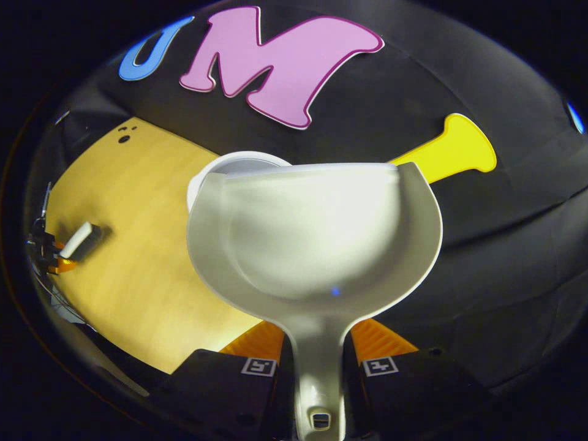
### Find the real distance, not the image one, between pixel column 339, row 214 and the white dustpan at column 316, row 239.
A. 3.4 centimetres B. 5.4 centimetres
A

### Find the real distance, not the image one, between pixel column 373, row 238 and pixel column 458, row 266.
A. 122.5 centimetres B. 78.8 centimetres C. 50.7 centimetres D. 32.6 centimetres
C

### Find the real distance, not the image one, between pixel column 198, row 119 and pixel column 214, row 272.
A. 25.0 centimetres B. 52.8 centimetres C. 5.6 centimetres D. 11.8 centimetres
B

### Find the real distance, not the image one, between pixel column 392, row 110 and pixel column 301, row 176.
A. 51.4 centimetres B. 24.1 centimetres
B

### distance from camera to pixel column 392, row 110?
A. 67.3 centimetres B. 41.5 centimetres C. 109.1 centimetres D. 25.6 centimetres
D

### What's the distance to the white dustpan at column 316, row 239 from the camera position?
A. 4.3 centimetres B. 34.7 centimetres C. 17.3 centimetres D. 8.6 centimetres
C

